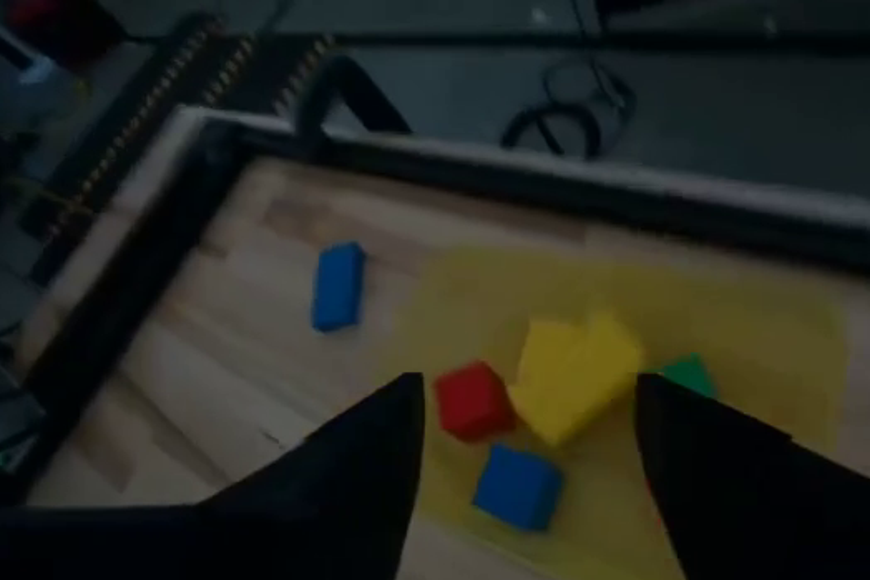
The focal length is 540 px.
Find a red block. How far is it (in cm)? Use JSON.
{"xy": [475, 414], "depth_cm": 27.0}
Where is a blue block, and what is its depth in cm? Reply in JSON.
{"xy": [520, 482], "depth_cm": 24.6}
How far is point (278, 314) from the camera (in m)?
0.404
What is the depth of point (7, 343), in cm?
53.3
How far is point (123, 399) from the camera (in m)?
0.436
